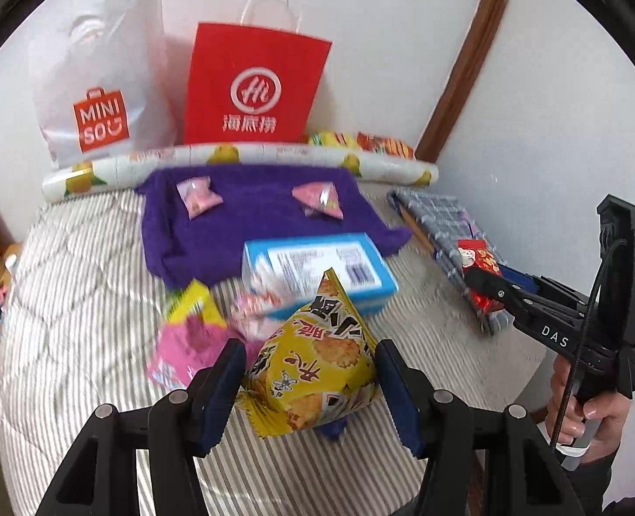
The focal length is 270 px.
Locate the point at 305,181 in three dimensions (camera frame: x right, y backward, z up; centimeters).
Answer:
(-2.2, -47.8, 14.0)

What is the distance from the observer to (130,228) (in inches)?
12.25

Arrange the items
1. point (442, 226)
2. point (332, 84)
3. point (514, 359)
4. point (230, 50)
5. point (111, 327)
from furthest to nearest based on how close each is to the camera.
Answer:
point (332, 84) > point (442, 226) > point (514, 359) > point (230, 50) > point (111, 327)

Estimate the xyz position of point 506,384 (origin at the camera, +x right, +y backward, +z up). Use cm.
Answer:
(30.7, -31.6, -19.6)

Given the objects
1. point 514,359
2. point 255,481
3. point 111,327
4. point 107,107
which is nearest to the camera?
point 255,481

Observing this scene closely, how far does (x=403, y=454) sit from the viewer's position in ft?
0.711

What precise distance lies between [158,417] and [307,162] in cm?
47.6

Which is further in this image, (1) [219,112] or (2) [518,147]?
(2) [518,147]

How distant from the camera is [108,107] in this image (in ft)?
0.849

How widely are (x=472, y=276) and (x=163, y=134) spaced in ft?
1.581

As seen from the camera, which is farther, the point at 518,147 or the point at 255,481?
the point at 518,147

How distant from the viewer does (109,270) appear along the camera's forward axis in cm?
25.9

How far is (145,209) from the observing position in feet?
0.976

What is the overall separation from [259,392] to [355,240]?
25.3cm

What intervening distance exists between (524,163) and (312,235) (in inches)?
23.98

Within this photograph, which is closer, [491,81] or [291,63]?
[291,63]

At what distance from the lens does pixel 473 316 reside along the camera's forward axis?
392 millimetres

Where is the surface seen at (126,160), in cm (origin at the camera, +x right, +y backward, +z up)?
(-29.3, -32.0, 15.8)

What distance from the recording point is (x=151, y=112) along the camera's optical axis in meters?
0.314

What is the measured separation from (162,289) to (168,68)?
0.368 m

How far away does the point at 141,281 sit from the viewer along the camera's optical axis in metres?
0.266

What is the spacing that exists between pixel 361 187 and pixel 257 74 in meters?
0.321

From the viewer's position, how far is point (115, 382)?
0.182 metres
